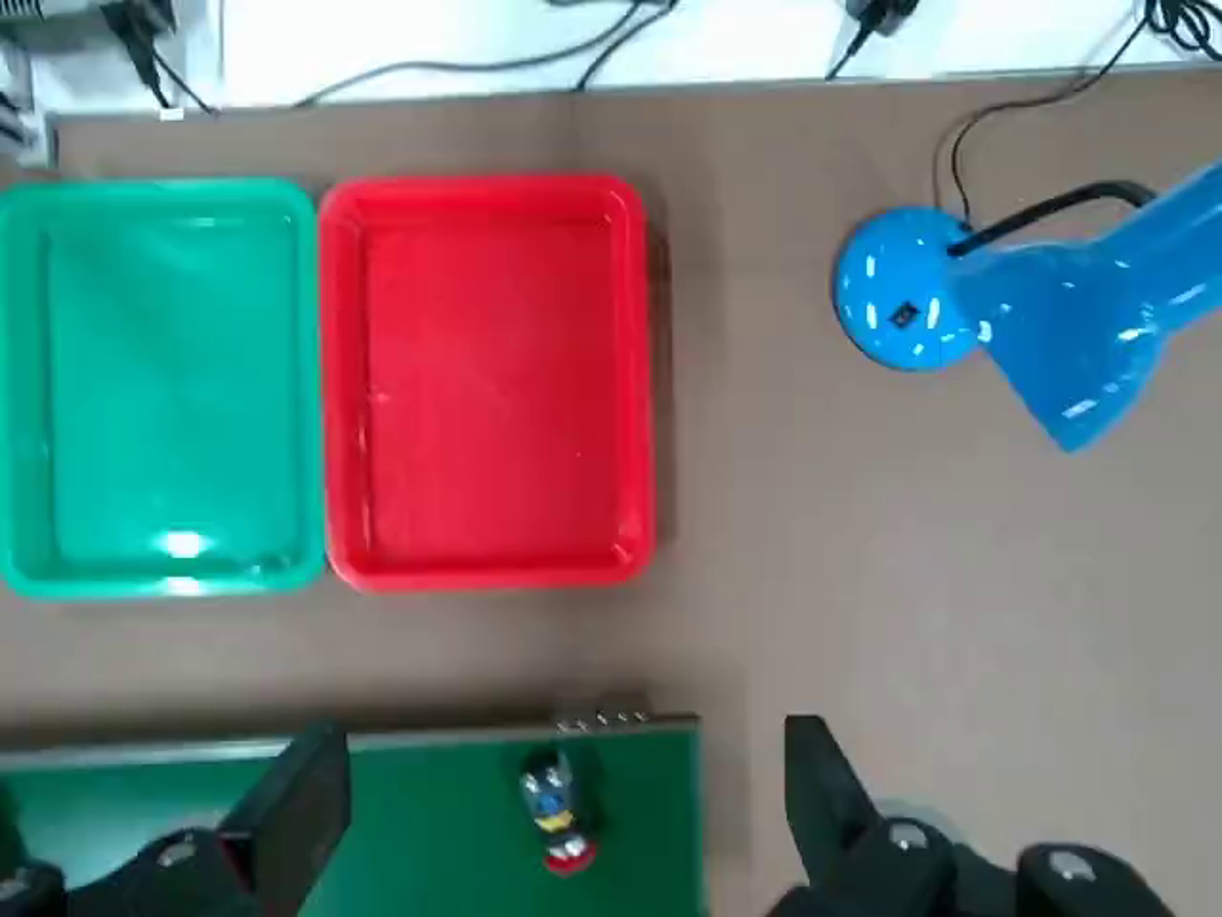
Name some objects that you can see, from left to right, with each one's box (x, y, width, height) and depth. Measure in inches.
- green plastic tray: [0, 180, 323, 418], 24.2 in
- green board: [0, 720, 705, 197], 22.0 in
- red plastic tray: [321, 176, 334, 414], 24.5 in
- small toy figure: [519, 751, 77, 126], 20.9 in
- blue desk lamp: [834, 164, 388, 287], 12.8 in

